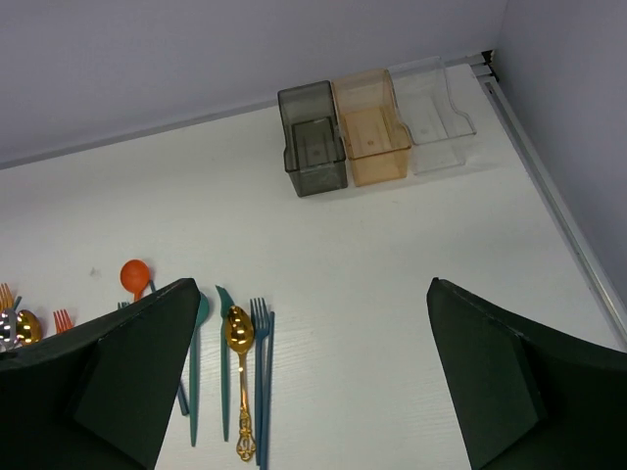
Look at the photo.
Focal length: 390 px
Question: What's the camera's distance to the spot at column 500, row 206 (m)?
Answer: About 0.489 meters.

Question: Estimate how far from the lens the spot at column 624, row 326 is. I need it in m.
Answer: About 0.399 meters.

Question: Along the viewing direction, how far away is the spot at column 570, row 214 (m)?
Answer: About 0.477 meters.

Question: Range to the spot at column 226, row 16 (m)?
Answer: About 0.548 meters.

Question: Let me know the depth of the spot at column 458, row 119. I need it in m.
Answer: About 0.568 meters.

